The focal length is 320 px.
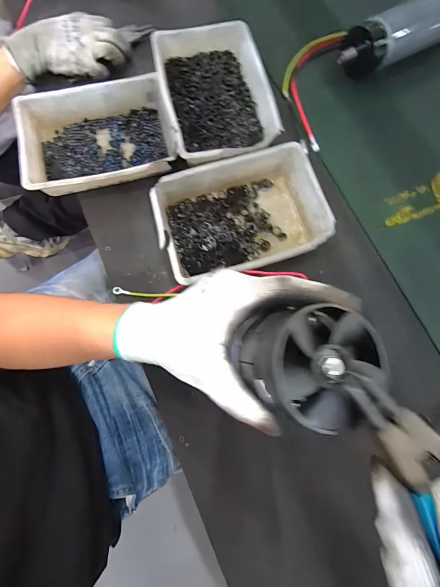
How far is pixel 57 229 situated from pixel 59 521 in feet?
2.36

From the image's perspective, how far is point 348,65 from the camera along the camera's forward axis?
511mm

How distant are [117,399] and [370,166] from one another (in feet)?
1.93

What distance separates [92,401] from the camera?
1.475 feet

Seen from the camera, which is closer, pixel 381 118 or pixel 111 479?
pixel 111 479

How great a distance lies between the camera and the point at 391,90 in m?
0.54

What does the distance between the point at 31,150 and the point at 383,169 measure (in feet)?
1.90

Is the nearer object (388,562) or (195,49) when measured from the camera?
(388,562)

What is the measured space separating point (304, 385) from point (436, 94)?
606 mm

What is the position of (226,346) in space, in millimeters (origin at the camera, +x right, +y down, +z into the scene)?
(1, 37, 234)

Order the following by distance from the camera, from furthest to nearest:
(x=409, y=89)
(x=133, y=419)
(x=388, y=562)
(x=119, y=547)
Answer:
(x=119, y=547)
(x=409, y=89)
(x=133, y=419)
(x=388, y=562)

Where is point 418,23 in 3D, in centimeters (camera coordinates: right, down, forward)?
(30.0, -42.3, 51.5)

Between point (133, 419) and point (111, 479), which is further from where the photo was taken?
point (133, 419)

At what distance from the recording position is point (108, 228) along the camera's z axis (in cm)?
42.2

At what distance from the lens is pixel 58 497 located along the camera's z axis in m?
0.32

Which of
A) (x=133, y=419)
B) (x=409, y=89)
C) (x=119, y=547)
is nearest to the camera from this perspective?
(x=133, y=419)

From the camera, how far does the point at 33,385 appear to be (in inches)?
13.97

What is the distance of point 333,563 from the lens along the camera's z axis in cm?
43.6

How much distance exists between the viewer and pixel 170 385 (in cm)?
39.4

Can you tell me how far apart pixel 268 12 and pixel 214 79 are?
10.73 inches

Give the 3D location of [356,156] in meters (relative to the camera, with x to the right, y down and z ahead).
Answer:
(0.235, -0.248, 0.593)

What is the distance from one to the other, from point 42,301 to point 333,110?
54.9 cm

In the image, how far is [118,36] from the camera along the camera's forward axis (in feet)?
1.42
